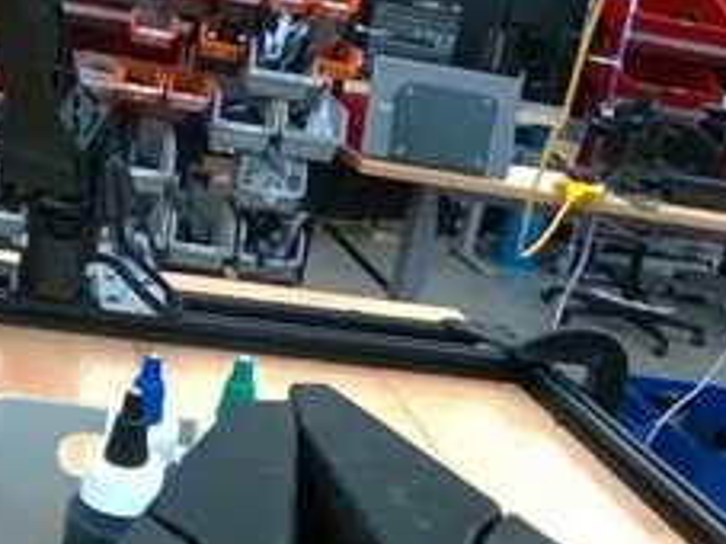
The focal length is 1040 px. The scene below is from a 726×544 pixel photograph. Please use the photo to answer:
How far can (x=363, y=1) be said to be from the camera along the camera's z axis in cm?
235.1

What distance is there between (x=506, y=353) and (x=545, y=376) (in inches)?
1.41

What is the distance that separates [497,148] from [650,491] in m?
1.801

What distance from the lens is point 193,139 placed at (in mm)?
2355

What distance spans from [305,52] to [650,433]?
129.9cm

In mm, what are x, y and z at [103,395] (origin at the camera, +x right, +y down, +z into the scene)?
(-162, 76, 627)

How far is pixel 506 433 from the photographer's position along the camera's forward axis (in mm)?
723

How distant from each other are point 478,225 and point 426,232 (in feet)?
4.404

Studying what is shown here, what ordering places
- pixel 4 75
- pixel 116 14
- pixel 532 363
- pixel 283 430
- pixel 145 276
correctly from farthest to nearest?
pixel 116 14 > pixel 532 363 > pixel 145 276 > pixel 4 75 > pixel 283 430

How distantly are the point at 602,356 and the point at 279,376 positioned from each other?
265 millimetres

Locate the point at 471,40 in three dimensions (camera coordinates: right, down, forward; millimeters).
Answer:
(475, -1069, 4878)

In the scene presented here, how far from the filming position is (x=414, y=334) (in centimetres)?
84.1

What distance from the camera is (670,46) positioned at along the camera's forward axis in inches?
192.35

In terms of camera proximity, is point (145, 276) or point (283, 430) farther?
point (145, 276)

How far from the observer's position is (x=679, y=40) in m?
4.883

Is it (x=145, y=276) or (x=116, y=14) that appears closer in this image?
(x=145, y=276)

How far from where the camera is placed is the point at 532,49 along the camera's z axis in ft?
15.782

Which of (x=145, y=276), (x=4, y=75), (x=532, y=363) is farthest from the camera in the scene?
(x=532, y=363)

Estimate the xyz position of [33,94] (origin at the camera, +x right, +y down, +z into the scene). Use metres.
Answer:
(-0.210, -0.113, 0.633)

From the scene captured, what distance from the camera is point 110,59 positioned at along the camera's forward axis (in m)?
2.268

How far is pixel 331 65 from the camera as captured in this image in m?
2.366

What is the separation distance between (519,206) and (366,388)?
5.701 feet
